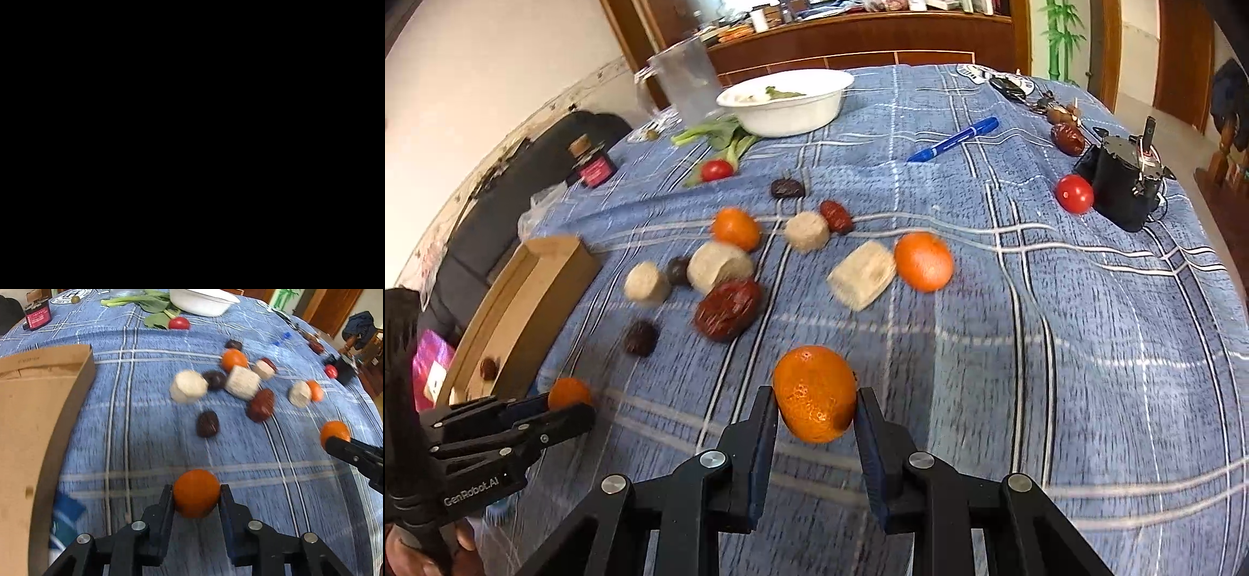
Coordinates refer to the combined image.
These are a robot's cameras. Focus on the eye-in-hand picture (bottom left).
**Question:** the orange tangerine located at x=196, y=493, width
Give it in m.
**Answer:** To grasp the orange tangerine located at x=196, y=493, the gripper must open about 0.03m.

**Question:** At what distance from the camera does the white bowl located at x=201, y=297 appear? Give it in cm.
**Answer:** Relative to the camera, the white bowl located at x=201, y=297 sits at a depth of 25cm.

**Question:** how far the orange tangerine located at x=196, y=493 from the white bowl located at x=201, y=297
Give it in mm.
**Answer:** The 3D distance between the orange tangerine located at x=196, y=493 and the white bowl located at x=201, y=297 comes to 309mm.

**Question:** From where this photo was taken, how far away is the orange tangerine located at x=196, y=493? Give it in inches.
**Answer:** From the viewpoint of this photo, the orange tangerine located at x=196, y=493 is 4in away.

